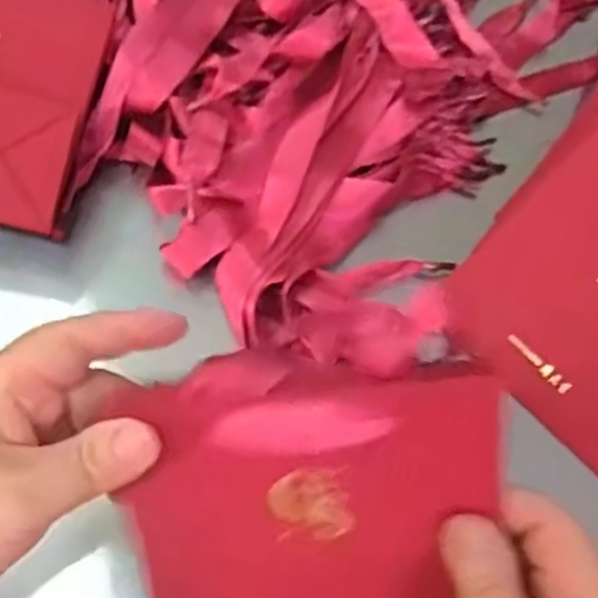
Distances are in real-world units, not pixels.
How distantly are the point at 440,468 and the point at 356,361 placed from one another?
2.17 inches

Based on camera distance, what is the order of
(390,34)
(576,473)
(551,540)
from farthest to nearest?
(576,473) → (390,34) → (551,540)

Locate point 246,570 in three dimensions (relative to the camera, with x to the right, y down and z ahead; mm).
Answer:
(-21, 109, 295)

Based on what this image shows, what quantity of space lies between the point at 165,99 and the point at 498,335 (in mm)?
231

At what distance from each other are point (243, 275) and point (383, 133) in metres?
0.125

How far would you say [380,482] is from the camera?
0.278 metres

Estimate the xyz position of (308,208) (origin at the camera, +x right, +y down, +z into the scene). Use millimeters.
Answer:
(5, -49, 440)

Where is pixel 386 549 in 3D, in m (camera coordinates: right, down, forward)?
(0.034, 0.097, 0.287)

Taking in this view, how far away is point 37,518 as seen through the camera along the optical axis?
0.247 m

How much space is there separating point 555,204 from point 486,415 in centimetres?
20.8

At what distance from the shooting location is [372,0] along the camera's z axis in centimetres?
47.4

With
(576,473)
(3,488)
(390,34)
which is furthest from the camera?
(576,473)

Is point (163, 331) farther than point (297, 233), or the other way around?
point (297, 233)

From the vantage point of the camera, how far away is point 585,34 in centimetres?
56.3

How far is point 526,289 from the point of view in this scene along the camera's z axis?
428 mm

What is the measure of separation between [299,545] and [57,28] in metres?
0.339

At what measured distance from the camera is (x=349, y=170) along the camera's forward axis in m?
0.454

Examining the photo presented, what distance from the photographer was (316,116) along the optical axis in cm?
44.6

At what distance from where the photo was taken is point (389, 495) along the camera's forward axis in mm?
279

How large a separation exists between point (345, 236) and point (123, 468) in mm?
230

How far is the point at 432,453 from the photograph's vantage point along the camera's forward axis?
0.270 meters

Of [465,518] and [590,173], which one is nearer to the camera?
[465,518]

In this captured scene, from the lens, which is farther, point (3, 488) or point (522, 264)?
point (522, 264)
